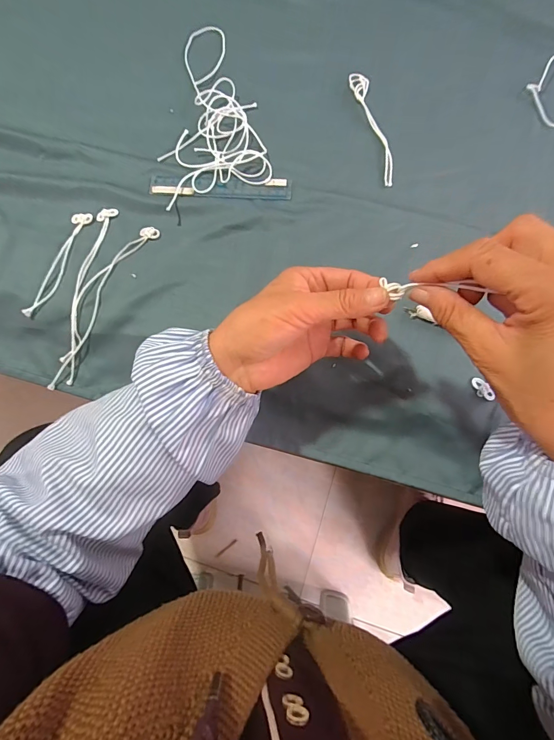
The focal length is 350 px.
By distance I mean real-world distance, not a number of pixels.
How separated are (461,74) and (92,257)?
0.470 metres

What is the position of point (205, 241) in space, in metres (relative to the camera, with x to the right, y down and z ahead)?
(-0.077, -0.139, 0.384)

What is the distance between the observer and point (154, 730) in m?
0.162

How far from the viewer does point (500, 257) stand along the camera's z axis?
0.181 metres

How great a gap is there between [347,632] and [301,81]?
0.573 meters

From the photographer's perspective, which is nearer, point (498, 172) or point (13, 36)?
point (498, 172)

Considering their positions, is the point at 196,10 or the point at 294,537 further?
the point at 294,537

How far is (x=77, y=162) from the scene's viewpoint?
41.2 centimetres

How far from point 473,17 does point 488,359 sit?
0.500 meters

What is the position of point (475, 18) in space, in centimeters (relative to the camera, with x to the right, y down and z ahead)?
(24.3, -42.8, 43.2)

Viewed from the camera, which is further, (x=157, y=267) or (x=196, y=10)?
(x=196, y=10)

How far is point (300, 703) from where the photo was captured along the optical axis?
0.612ft

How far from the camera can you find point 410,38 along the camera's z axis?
0.425 m

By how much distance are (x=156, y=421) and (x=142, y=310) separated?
155mm

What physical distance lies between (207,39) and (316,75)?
0.147 metres

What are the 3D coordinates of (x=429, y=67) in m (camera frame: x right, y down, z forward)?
(0.178, -0.353, 0.414)

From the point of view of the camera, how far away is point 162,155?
1.350 feet

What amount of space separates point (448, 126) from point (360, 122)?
0.325 feet

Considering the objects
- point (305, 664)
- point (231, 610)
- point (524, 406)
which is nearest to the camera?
point (524, 406)

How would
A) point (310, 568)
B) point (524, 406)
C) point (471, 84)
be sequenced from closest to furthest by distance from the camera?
point (524, 406)
point (471, 84)
point (310, 568)

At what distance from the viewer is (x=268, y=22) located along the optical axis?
1.469 ft

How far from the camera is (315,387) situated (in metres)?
0.345

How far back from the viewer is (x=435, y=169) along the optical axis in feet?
1.298
